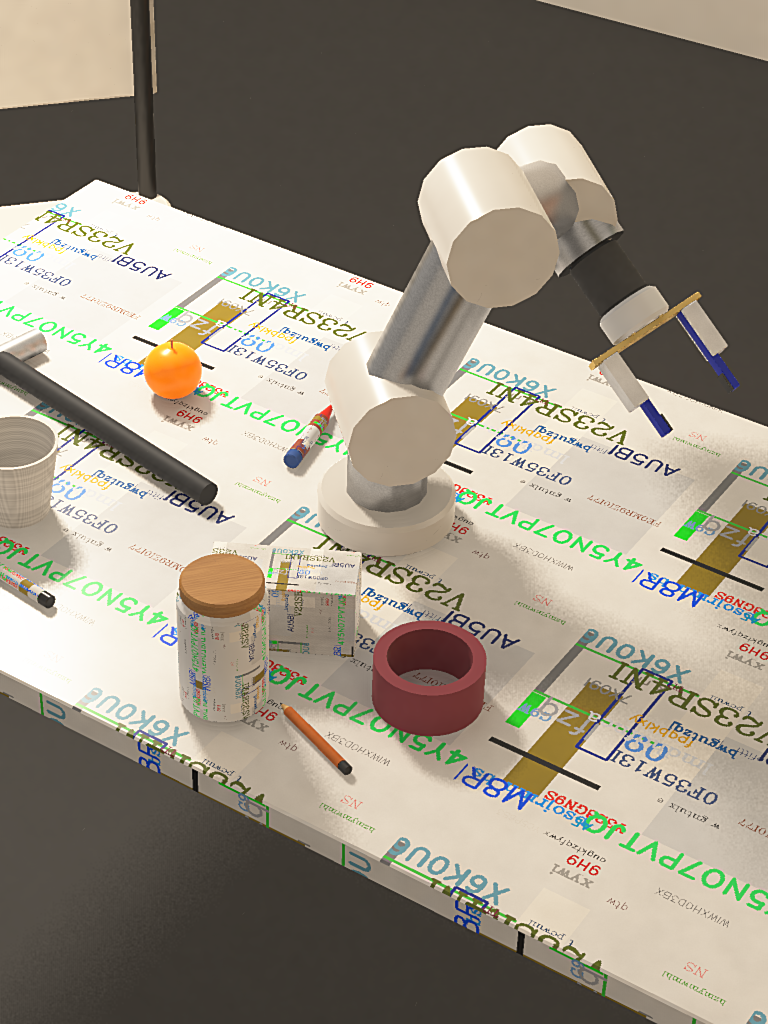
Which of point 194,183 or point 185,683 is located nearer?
point 185,683

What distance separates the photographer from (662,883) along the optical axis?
1819mm

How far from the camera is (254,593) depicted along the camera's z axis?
1.89m

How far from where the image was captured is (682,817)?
1879 millimetres

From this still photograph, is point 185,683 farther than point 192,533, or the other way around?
point 192,533

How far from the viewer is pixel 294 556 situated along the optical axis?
2026 millimetres

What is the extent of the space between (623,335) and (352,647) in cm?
43.0

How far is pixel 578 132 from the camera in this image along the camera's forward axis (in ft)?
14.98

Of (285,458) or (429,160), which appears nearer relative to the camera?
(285,458)

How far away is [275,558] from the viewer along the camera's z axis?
6.636 feet

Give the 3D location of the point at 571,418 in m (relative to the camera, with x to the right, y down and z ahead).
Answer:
(0.196, -0.098, 2.338)

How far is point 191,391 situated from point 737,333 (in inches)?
73.00

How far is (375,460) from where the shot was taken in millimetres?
2081

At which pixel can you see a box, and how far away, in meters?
(308, 596), 1.989 meters

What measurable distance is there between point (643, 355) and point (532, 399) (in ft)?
5.21

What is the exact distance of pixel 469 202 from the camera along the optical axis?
77.40 inches

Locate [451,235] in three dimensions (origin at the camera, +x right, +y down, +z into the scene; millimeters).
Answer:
(59, -242, 1960)

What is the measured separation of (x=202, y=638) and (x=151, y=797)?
117.4cm
